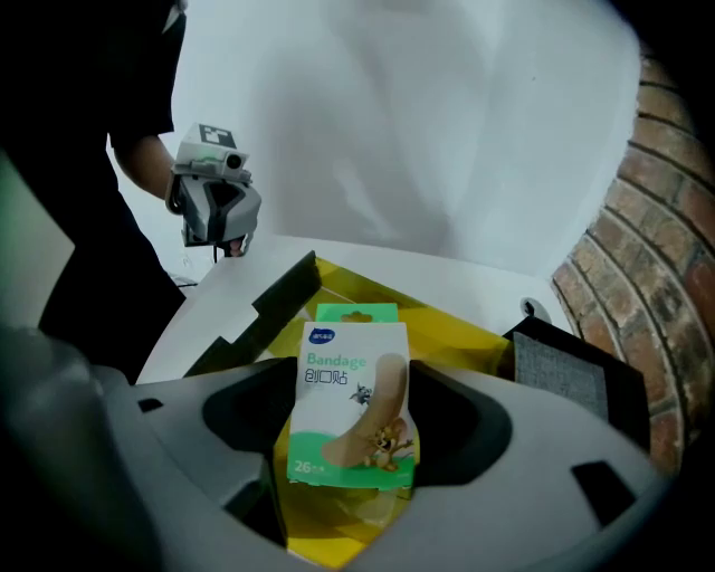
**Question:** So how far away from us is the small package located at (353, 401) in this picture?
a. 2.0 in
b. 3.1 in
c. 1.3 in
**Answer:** b

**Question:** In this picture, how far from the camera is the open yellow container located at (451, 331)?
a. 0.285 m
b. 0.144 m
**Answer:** b

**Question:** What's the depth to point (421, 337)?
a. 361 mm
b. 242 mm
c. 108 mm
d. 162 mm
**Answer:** d

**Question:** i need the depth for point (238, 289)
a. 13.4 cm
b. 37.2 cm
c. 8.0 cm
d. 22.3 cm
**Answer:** d

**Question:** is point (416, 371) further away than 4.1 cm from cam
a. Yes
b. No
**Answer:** a

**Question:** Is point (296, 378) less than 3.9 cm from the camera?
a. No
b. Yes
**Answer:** a

